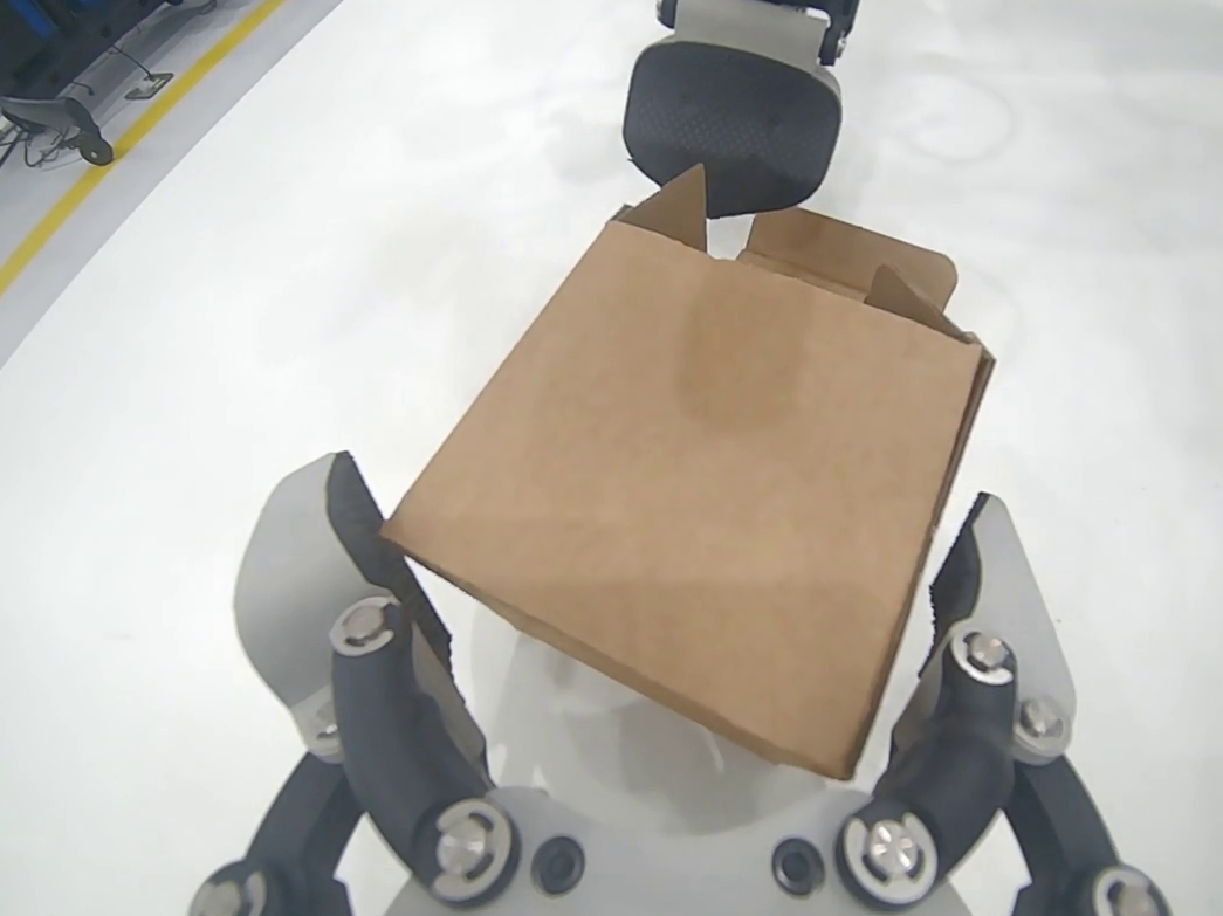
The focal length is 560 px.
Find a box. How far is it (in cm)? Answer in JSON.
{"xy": [695, 498], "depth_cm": 9.3}
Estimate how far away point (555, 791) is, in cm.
14.4
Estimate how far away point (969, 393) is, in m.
0.11
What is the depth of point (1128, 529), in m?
0.17
